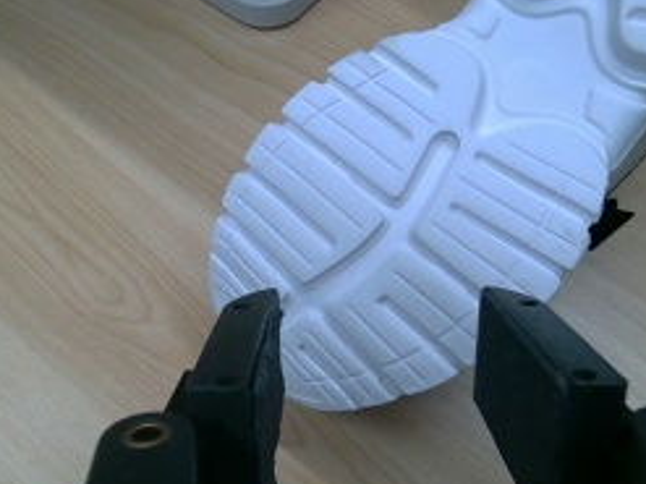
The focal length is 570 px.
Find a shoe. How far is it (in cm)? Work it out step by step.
Location: (417, 194)
Opposite edges: (417, 35), (587, 234)
Span in pixels = sqrt((587 - 417)^2 + (234 - 35)^2) = 262 px
Physical span: about 7.6 cm
Distance = focal length * physical span / span in pixels = 570 * 7.6 / 262 = 16.5 cm
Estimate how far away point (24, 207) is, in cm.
23.6
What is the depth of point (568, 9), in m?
0.161
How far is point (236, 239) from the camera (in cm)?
18.2
